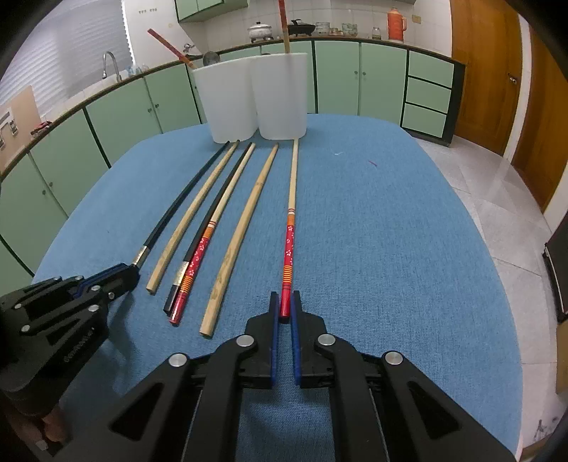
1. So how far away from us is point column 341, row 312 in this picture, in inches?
Approximately 4.7 inches.
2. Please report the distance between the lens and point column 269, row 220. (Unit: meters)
Roughly 0.177 meters from the viewpoint.
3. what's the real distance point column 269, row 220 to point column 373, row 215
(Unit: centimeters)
Approximately 8.7 centimeters.
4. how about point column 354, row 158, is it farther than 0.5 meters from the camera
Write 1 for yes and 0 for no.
0
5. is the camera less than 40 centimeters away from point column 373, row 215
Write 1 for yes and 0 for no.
1
